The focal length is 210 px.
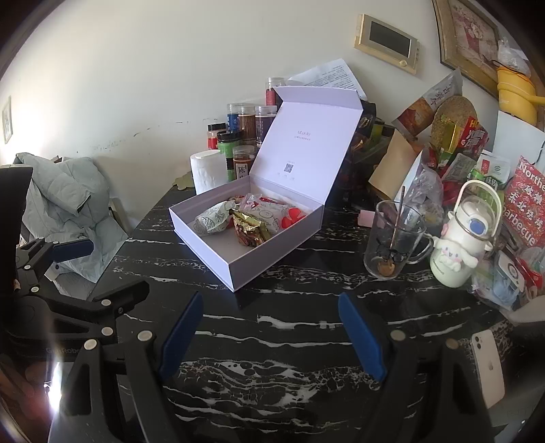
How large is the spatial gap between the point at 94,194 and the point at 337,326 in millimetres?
980

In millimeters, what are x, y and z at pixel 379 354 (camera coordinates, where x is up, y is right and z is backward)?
(-47, 43, -65)

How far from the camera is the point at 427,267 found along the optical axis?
328 mm

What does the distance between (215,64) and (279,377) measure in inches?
31.59

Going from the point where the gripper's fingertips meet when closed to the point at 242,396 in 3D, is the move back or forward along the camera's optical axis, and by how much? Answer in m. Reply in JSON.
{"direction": "forward", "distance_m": 0.057}

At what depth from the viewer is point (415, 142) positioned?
1.650 feet

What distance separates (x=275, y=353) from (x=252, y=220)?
0.199 m

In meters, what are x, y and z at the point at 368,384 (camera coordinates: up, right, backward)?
(-0.180, 0.119, -0.186)

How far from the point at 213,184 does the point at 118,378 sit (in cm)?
43.9

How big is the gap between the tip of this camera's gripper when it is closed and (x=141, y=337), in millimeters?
82

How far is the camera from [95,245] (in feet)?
2.154

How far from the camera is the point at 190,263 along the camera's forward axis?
358mm

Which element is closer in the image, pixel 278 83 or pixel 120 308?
pixel 120 308

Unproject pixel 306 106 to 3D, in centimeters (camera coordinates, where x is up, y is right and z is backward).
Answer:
(31.1, 8.7, -43.1)

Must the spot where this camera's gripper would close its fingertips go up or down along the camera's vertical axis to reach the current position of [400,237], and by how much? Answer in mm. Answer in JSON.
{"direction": "up", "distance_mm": 35}

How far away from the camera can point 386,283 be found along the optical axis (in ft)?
1.021

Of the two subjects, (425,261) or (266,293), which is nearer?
(266,293)

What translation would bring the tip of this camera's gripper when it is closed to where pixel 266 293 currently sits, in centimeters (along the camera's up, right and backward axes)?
(-5.1, -0.7, -17.8)

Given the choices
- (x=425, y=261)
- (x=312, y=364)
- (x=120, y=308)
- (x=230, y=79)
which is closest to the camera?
(x=120, y=308)

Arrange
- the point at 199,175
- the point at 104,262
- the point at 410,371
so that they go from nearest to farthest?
the point at 410,371
the point at 199,175
the point at 104,262

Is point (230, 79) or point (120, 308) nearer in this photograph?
point (120, 308)

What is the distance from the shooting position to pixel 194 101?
57.5cm

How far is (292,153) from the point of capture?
446 mm

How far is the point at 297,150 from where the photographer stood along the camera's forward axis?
436 millimetres

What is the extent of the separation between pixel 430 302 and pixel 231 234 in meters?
0.398

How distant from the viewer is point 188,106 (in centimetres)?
58.5

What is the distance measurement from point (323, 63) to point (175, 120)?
1.760ft
